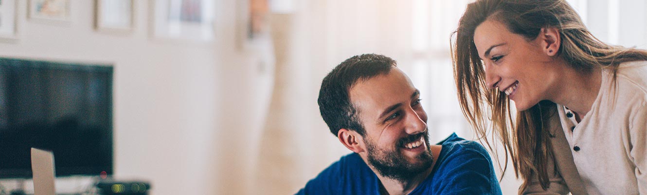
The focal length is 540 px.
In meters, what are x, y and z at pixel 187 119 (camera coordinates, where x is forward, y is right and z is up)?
(3.89, -0.98, -0.16)

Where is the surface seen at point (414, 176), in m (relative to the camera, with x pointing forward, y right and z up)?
(1.57, 0.26, -0.23)

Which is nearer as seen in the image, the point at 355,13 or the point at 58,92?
the point at 58,92

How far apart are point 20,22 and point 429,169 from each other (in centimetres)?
246

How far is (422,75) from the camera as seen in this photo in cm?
354

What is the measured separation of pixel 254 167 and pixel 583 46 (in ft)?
10.5

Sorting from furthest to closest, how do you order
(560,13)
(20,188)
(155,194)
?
(155,194)
(20,188)
(560,13)

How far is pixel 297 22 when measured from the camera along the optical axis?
13.2 ft

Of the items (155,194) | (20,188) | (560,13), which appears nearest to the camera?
(560,13)

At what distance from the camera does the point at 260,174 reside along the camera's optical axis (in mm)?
3996

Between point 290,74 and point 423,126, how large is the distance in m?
2.53

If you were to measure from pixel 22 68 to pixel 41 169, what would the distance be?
6.06 feet

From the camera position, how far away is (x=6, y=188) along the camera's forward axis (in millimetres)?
2930

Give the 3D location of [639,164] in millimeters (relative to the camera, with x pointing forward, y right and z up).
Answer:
(1386, 809, -171)

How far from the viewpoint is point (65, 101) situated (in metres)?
3.07

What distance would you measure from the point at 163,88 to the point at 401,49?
1.64 meters

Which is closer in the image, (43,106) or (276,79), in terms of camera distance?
(43,106)

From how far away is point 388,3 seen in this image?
3662 millimetres

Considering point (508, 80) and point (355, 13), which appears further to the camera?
point (355, 13)

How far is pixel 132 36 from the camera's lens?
3.49 m

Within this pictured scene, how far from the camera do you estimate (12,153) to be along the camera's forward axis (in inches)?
112

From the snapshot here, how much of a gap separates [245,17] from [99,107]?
4.73 ft

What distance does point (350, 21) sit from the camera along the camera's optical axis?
12.5 feet
